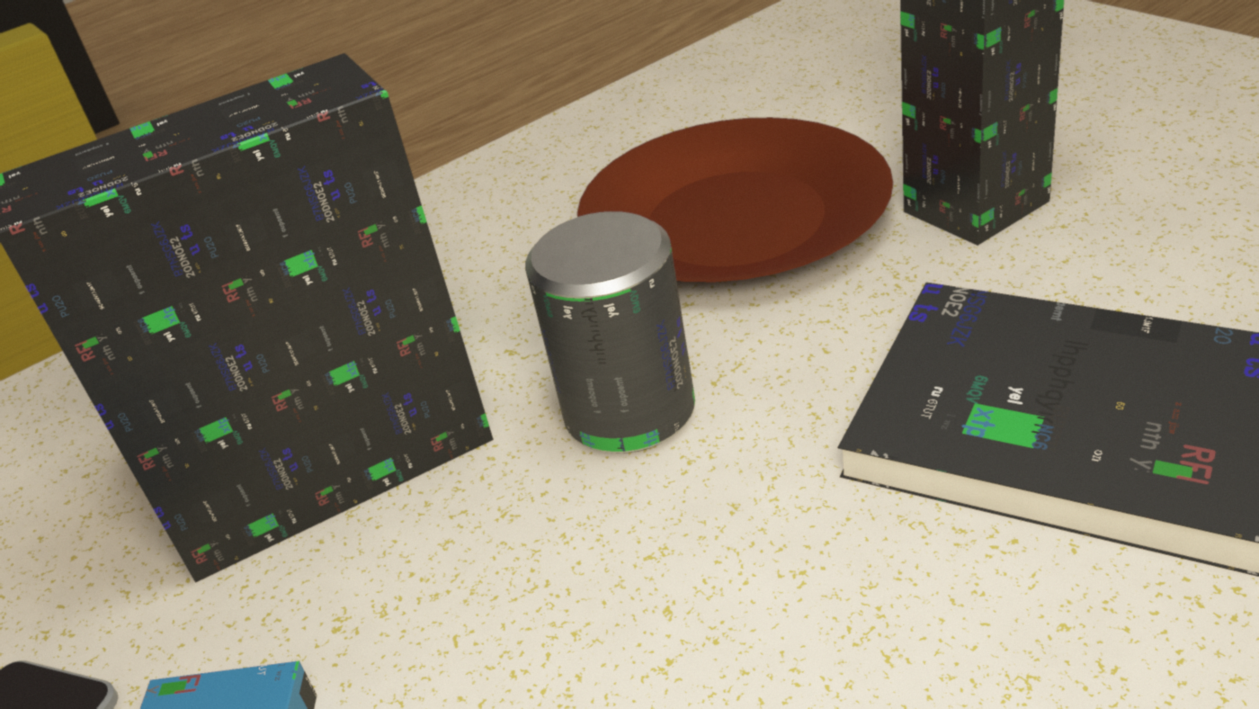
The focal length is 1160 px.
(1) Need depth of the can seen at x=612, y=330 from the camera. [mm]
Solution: Around 567 mm.
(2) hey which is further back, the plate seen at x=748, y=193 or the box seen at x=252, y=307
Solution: The plate.
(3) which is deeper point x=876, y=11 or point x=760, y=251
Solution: Point x=876, y=11.
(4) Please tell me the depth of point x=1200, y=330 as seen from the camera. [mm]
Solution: Around 595 mm.
